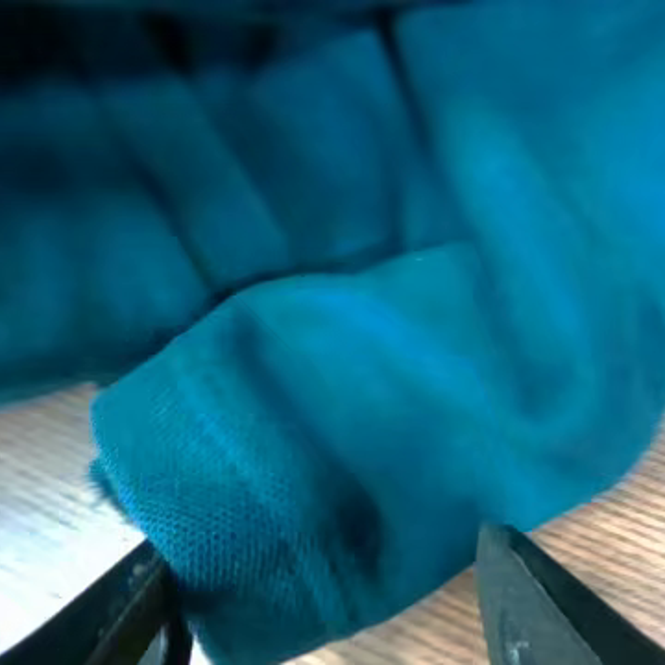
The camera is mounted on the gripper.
Distance of the cloth at (351, 215) from the lens in inches? Answer: around 5.1 inches
Give the two-axis move, ignoring depth, that centers the gripper on the cloth at (351, 215). I need it in inches. Answer: right 0.0 inches, then up 1.6 inches
